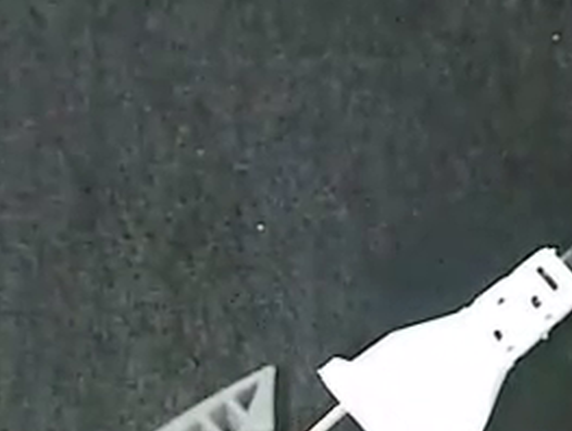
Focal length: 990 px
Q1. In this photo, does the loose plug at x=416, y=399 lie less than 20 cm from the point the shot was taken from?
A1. yes

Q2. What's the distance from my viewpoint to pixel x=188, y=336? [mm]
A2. 152

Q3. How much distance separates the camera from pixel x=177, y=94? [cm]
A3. 15.0

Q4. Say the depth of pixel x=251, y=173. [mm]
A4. 150

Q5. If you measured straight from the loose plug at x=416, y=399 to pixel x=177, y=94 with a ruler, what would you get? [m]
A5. 0.057

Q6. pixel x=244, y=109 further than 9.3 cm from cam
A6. yes

